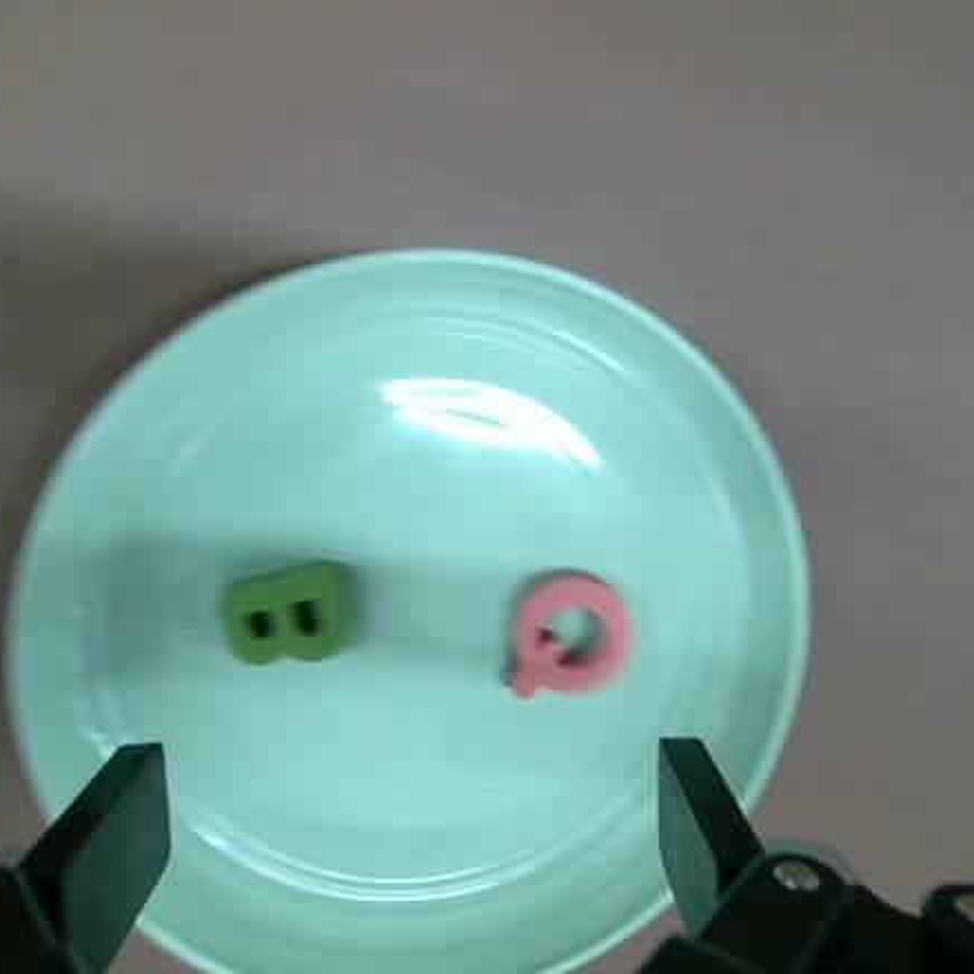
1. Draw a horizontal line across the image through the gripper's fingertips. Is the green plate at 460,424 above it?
Yes.
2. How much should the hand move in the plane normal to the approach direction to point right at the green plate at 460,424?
It's 0.4 in to the right and 2.3 in up in the gripper's frame.
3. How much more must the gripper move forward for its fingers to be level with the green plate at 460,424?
2.6 in from the fingertips.
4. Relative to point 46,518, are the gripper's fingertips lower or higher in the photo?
In the photo, the gripper's fingertips appear lower than point 46,518.
